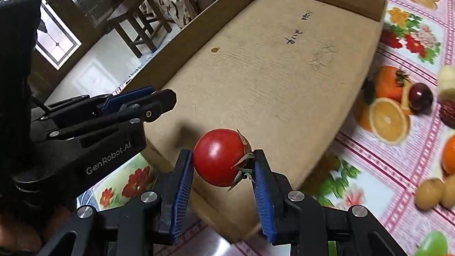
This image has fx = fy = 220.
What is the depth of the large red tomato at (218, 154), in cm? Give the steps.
Physical span ≈ 3.1 cm
Edges: (204, 179), (233, 130)
Span in the image = √((233 - 204)² + (179 - 130)²) = 57 px
Depth = focal length · physical span / span in the image = 220 · 3.1 / 57 = 12.0 cm
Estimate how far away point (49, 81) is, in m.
2.311
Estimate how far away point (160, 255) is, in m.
0.152
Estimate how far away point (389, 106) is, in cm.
16.2
